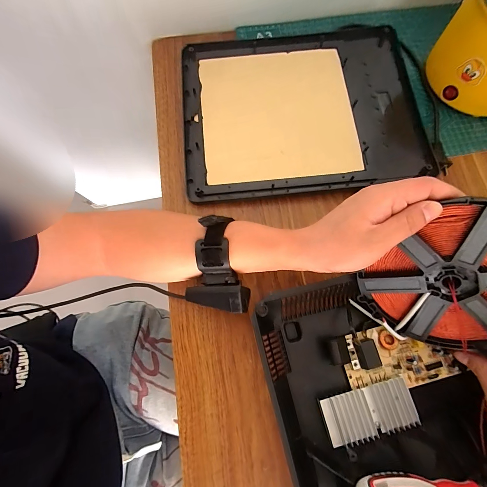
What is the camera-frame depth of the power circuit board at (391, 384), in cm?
30.5
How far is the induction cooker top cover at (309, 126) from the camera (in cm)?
41.5
